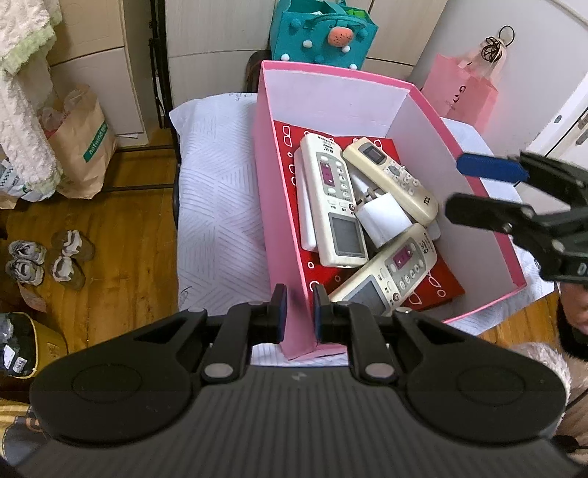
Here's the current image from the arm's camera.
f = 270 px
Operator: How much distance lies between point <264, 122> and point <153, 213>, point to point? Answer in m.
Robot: 0.925 m
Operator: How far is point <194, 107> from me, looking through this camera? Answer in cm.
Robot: About 37.6 cm from the camera.
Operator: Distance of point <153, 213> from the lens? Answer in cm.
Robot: The camera is 99.1 cm from point <153, 213>.
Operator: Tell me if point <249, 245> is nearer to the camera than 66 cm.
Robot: Yes.
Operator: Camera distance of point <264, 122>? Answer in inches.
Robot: Point <264, 122> sits about 9.5 in away.
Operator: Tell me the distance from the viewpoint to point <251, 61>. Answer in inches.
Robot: It's roughly 31.2 in from the lens.
